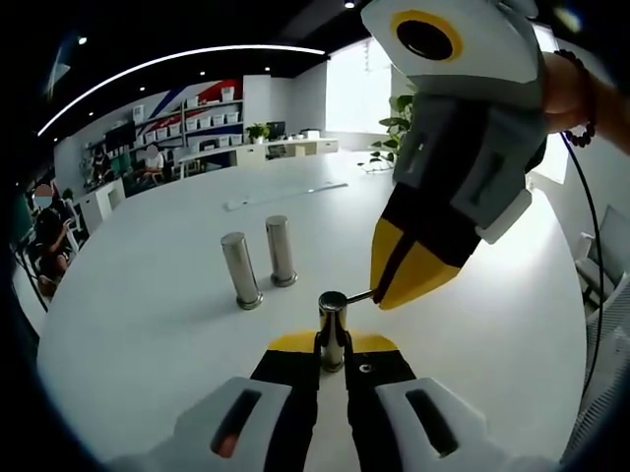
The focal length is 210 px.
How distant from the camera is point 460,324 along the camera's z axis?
14.4 cm

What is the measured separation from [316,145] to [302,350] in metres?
3.429

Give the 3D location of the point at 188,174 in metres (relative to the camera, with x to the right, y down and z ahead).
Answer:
(-2.679, -1.256, 3.230)

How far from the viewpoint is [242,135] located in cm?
436.7

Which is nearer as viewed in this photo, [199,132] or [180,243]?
[180,243]

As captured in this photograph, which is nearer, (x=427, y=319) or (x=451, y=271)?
(x=451, y=271)

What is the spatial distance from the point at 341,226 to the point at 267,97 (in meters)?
5.736

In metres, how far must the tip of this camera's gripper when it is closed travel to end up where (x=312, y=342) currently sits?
0.030

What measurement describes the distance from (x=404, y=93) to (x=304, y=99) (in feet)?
10.393

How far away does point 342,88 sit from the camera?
10.922ft

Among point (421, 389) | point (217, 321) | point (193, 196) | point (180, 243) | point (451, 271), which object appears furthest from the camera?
point (193, 196)

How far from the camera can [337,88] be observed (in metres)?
3.439

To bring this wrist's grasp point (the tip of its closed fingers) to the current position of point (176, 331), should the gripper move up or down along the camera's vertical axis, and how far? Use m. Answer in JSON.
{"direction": "down", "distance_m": 0.021}

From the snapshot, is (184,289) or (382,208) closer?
(184,289)

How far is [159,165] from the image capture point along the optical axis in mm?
2777

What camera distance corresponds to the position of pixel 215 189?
0.514m

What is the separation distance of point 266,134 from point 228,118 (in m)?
2.190

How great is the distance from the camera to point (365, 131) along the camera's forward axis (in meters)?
3.242

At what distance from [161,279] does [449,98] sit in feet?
1.006

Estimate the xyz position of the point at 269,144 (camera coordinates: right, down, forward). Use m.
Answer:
(-0.863, -1.415, 2.775)

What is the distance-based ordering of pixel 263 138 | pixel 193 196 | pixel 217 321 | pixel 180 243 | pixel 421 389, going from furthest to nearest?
pixel 263 138
pixel 193 196
pixel 180 243
pixel 217 321
pixel 421 389

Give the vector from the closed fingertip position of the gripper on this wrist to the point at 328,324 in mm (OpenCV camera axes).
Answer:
(-3, -16, -17)

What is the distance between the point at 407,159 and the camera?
10.5 cm

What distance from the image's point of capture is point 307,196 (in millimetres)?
427

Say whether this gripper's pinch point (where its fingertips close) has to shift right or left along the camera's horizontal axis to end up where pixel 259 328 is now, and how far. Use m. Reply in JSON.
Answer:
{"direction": "left", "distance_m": 0.057}

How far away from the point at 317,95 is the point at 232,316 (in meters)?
5.116

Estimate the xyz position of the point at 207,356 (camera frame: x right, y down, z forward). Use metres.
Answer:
(-0.090, 0.087, 0.118)
